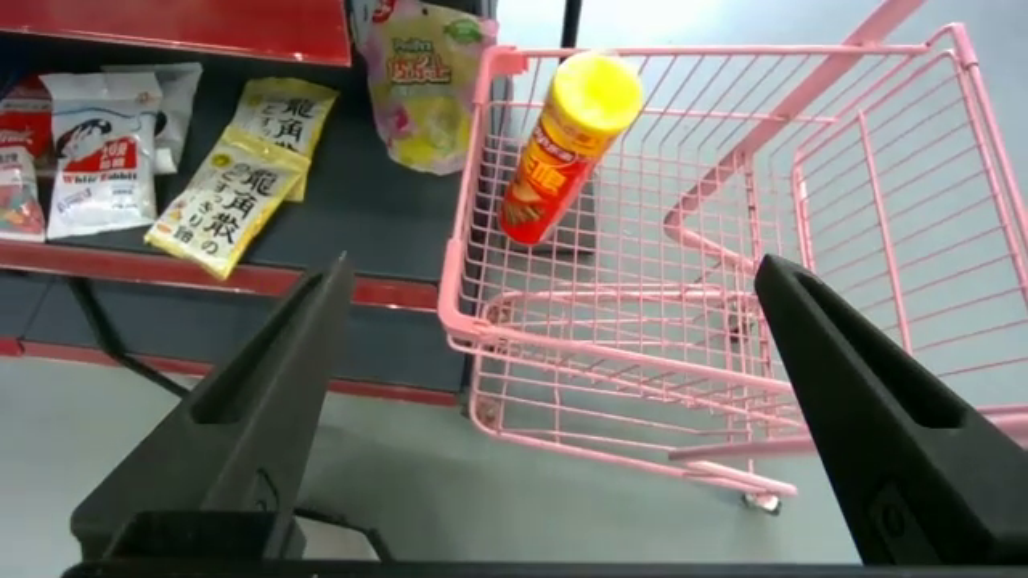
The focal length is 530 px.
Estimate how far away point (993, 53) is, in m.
1.61
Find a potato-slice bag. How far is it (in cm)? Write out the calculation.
Pixel: (248, 175)
Endpoints: (185, 258), (270, 143)
Apparent size = sqrt((270 - 185)**2 + (258 - 143)**2) = 143 px
Actual size ~ 18.4 cm
Depth = focal length * actual size / apparent size = 530 * 18.4 / 143 = 68.2 cm
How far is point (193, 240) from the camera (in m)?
0.65
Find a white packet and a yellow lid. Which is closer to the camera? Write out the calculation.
White packet: pixel (105, 103), depth ~ 68.8 cm
Yellow lid: pixel (598, 87), depth ~ 39.1 cm
Compare the depths: 39.1 < 68.8
Answer: yellow lid
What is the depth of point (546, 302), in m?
1.15
